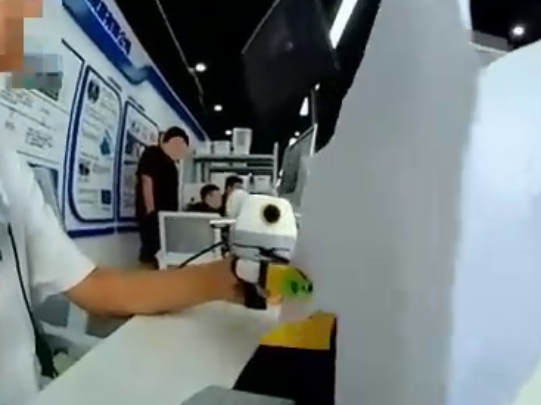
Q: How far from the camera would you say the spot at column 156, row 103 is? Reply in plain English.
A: The distance between the camera and the spot at column 156, row 103 comes out to 3.50 m.
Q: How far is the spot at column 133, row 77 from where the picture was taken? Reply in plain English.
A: The distance between the camera and the spot at column 133, row 77 comes out to 2.71 m.
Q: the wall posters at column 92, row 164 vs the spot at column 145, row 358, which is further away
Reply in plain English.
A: Between the wall posters at column 92, row 164 and the spot at column 145, row 358, the greater distance from the camera belongs to the wall posters at column 92, row 164.
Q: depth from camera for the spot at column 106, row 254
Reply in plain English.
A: Relative to the camera, the spot at column 106, row 254 sits at a depth of 2.33 m.
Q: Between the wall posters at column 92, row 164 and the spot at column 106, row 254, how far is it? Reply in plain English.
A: The wall posters at column 92, row 164 lie at a distance from the spot at column 106, row 254 of about 0.73 m.
